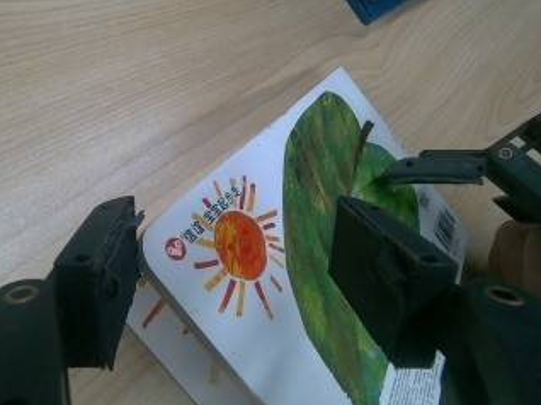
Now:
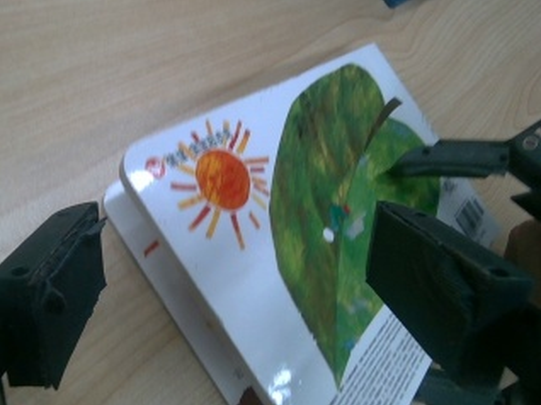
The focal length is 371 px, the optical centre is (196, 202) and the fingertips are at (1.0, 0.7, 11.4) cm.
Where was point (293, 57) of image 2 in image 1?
[267, 80]
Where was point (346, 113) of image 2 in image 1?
[331, 145]
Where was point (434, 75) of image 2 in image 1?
[408, 91]
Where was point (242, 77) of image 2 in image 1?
[217, 104]
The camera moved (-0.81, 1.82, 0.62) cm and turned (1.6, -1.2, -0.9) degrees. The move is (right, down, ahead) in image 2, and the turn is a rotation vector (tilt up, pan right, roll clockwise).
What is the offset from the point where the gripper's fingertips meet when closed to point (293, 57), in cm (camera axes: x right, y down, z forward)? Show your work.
Match in image 1: (267, 80)
Lens distortion: small
Without the rotation = (267, 80) rotated by (-1.6, 1.2, 0.9) degrees = (276, 92)
Parallax in y = 92 - 57 = 35 px
Pixels from centre = 92 - 202 = -110 px
Depth = (focal length * move down - pixels from centre * move ahead) / parallax = (371 * 1.82 - (-110) * 0.62) / 35 = (675.22 - (-68.2)) / 35 = 743.42 / 35 = 21.2 cm
Right of the camera = (x - centre x) * depth / focal length = (293 - 196) * 21.2 / 371 = 5.5 cm
Down from the camera = (y - centre y) * depth / focal length = (57 - 202) * 21.2 / 371 = -8.3 cm
From the fingertips = (right, down, depth) - fingertips = (5.5, -8.3, 21.2) - (1.0, 0.7, 11.4) = (4.5, -9.0, 9.8) cm
Would the fingertips close on that exact spot? no
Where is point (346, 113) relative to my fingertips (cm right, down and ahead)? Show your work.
Match in image 1: (331, 145)
Lens distortion: small
Without the rotation = (331, 145) rotated by (-1.6, 1.2, 0.9) degrees = (340, 157)
Parallax in y = 157 - 113 = 44 px
Pixels from centre = 157 - 202 = -45 px
Depth = (focal length * move down - pixels from centre * move ahead) / parallax = (371 * 1.82 - (-45) * 0.62) / 44 = (675.22 - (-27.9)) / 44 = 703.12 / 44 = 16.0 cm
Right of the camera = (x - centre x) * depth / focal length = (346 - 196) * 16.0 / 371 = 6.5 cm
Down from the camera = (y - centre y) * depth / focal length = (113 - 202) * 16.0 / 371 = -3.8 cm
From the fingertips = (right, down, depth) - fingertips = (6.5, -3.8, 16.0) - (1.0, 0.7, 11.4) = (5.5, -4.5, 4.6) cm
Would the fingertips close on that exact spot? no
